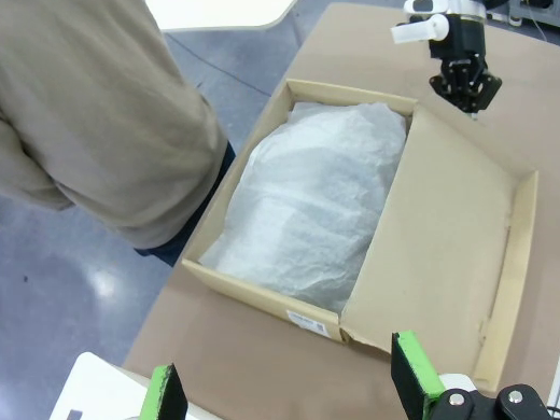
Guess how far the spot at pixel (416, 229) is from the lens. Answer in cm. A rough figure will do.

about 45 cm

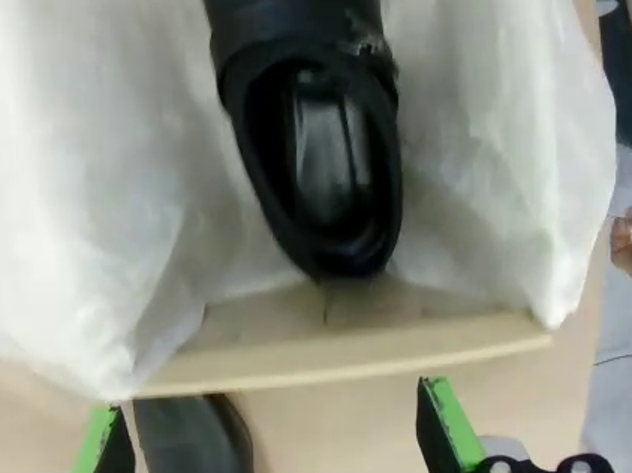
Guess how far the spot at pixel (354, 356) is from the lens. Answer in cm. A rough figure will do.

about 25 cm

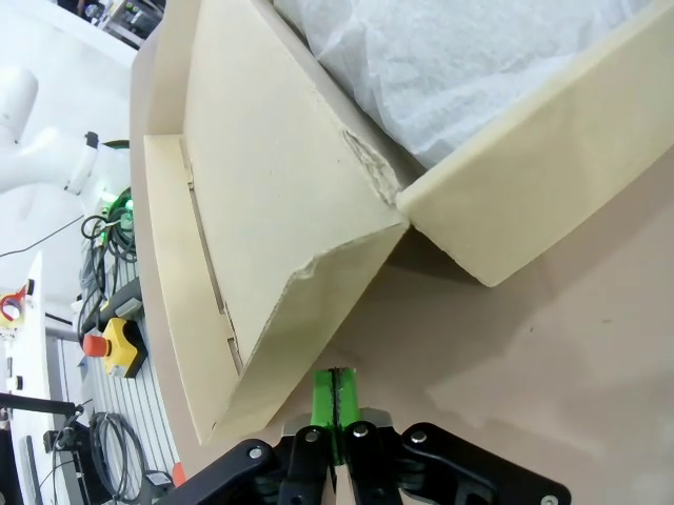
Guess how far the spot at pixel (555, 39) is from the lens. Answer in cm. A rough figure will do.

about 9 cm

